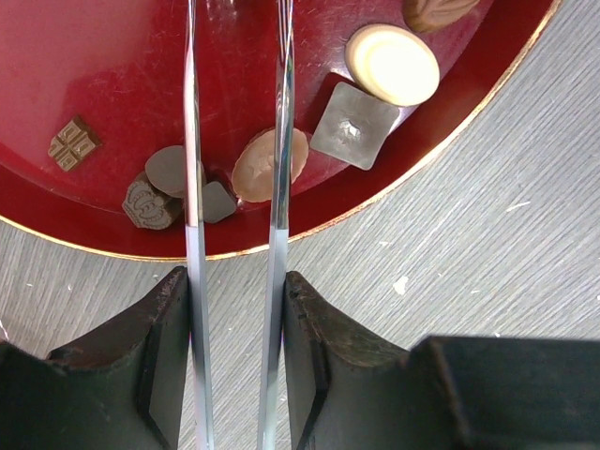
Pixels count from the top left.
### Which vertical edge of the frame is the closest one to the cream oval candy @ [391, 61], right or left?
right

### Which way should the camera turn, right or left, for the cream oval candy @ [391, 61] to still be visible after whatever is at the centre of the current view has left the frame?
right

